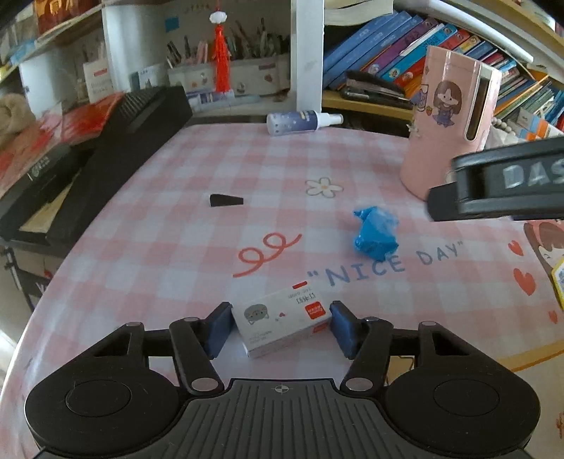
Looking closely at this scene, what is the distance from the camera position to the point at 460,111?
175 millimetres

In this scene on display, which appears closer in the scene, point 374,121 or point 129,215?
point 129,215

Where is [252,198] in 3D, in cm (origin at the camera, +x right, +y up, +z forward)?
(-3.0, 4.4, 25.4)

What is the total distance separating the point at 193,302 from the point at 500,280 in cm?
26.0

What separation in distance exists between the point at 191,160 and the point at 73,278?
204mm

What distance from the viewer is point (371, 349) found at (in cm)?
7.7

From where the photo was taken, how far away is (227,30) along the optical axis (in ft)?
1.514

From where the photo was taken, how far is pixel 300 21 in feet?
0.912

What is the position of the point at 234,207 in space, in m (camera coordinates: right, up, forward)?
(-0.046, 0.034, 0.244)

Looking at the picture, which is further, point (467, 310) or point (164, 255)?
point (164, 255)

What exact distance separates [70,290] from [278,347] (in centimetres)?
18.7

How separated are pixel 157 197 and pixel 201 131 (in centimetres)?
18.5

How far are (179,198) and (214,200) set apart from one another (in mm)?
44

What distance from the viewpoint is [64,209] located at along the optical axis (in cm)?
23.0

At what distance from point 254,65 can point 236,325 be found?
522mm

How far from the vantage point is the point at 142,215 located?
23.9 centimetres

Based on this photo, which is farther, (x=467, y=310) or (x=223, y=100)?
(x=223, y=100)

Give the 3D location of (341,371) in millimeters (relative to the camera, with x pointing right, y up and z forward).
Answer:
(34, -75, 139)

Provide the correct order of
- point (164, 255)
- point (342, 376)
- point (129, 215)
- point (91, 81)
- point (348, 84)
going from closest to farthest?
point (342, 376)
point (164, 255)
point (129, 215)
point (348, 84)
point (91, 81)

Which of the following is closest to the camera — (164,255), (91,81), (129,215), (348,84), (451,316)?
(451,316)

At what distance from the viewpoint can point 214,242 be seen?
21.3 cm

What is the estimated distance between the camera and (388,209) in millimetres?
243

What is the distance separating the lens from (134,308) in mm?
166
